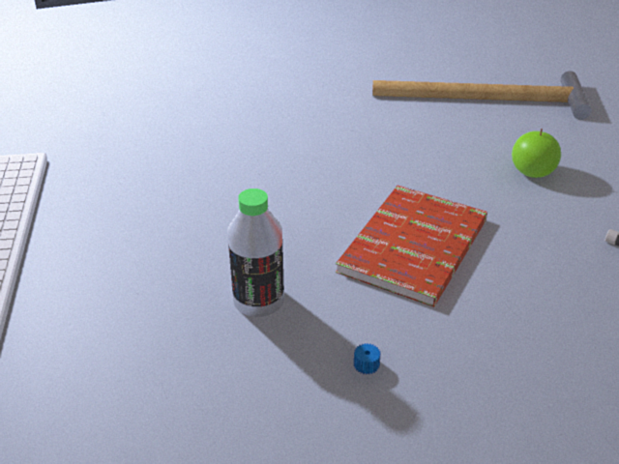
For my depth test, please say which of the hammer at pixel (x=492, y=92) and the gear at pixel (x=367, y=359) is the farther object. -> The hammer
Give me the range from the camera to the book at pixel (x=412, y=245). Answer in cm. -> 93.4 cm
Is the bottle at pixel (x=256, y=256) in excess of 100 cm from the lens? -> Nope
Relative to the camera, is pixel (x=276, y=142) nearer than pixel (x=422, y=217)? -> Nope
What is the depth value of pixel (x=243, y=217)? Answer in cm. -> 79.7 cm
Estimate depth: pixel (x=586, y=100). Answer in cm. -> 119.1 cm
